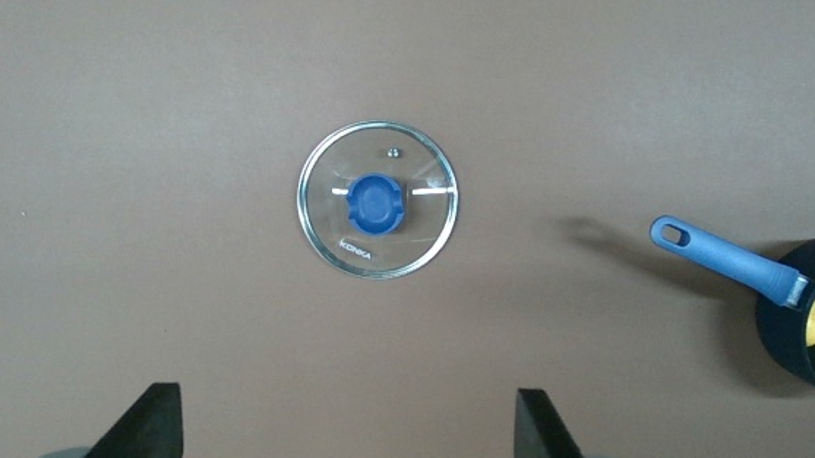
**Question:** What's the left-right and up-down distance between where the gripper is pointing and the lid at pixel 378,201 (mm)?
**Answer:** 3 millimetres to the right; 33 millimetres up.

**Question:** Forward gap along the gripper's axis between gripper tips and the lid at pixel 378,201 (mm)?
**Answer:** 401 millimetres.

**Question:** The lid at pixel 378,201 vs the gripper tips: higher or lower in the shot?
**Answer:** Higher.

